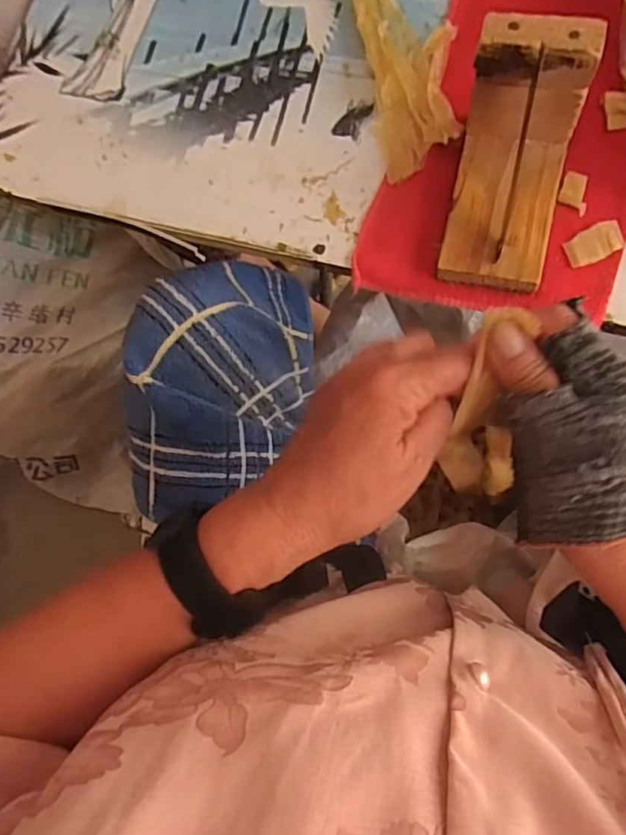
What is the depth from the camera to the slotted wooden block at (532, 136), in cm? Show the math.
Opposite edges: (547, 14), (493, 288)
Physical span parallel to the image plane: about 15.1 cm
Span in the image = sqrt((547 - 493)^2 + (288 - 14)^2) = 279 px
Focal length: about 570 px
Depth = focal length * physical span / span in the image = 570 * 15.1 / 279 = 30.8 cm
